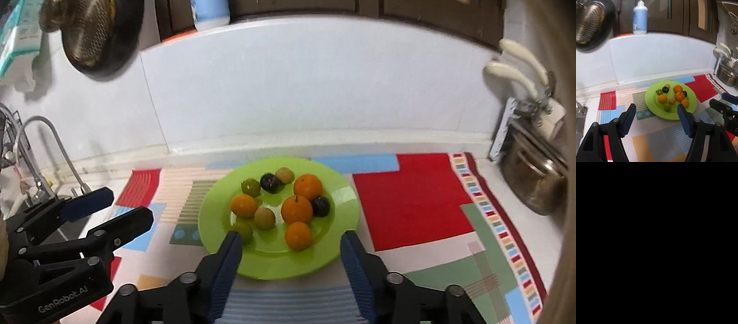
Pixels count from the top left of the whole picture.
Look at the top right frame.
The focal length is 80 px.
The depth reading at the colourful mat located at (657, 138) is 18.2 centimetres.
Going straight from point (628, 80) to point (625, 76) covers 2.2 centimetres.
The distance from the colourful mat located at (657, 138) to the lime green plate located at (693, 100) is 20.5 centimetres.
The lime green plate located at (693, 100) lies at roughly 29.0 centimetres from the camera.
